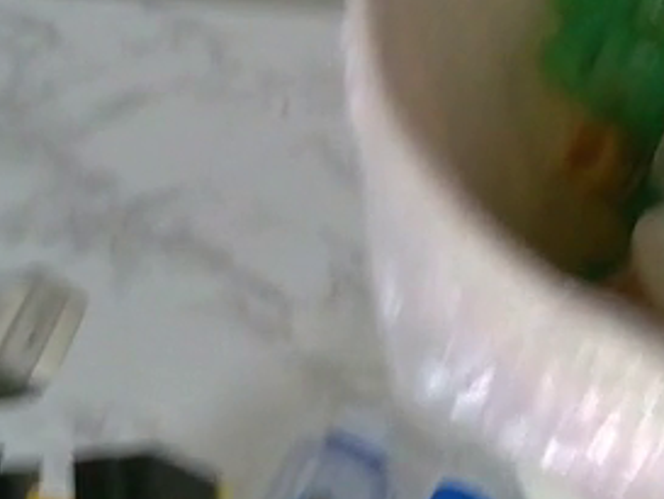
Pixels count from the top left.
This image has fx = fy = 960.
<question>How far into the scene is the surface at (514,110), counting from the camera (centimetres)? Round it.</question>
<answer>34 centimetres from the camera.</answer>
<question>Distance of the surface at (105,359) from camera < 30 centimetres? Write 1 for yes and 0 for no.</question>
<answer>0</answer>
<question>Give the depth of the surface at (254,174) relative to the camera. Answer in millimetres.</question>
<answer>It's 617 millimetres away.</answer>
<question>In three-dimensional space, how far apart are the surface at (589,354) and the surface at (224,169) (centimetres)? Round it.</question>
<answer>Around 48 centimetres, point to point.</answer>
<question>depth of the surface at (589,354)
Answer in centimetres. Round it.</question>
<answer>Estimated at 17 centimetres.</answer>
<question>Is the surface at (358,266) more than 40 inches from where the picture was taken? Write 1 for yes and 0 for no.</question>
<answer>0</answer>
